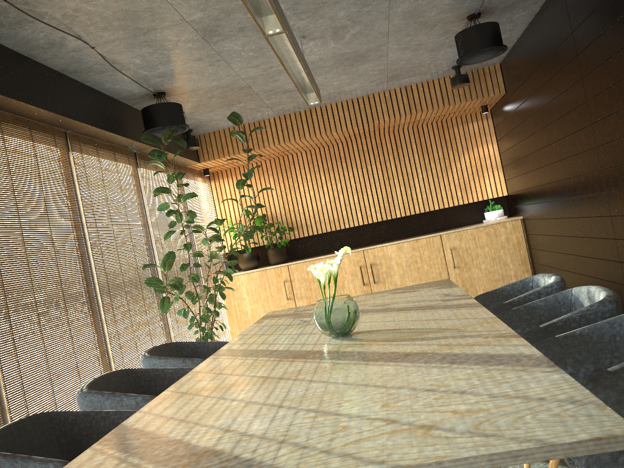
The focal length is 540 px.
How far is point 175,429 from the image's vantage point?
2.14 meters

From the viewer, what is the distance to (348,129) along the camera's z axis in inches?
317

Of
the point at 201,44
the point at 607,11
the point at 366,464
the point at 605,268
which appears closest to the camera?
the point at 366,464

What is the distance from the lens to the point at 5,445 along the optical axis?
266 cm

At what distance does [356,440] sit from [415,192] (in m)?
7.87

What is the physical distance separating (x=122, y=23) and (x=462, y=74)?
470 cm

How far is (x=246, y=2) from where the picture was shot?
2923mm

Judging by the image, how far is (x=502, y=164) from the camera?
346 inches

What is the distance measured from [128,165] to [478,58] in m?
4.11

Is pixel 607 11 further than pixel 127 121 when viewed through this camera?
No

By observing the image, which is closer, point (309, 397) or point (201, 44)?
point (309, 397)

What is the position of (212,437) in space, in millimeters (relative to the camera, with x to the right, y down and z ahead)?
(-356, 734, 1945)

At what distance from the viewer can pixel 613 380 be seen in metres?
2.02

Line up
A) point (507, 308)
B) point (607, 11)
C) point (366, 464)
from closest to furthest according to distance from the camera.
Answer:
point (366, 464), point (507, 308), point (607, 11)

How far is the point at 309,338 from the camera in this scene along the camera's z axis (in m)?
3.53

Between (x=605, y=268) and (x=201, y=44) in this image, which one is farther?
(x=605, y=268)

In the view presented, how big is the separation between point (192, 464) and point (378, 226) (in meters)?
7.79

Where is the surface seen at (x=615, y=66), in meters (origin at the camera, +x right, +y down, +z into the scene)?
(2.46, -1.36, 4.39)

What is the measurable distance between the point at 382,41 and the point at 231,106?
7.55ft

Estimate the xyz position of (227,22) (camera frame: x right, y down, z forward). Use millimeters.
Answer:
(-711, -1783, 4550)

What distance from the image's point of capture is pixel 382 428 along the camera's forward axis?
5.58ft

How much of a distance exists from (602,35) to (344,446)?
4339 mm

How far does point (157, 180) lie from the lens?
7200 millimetres
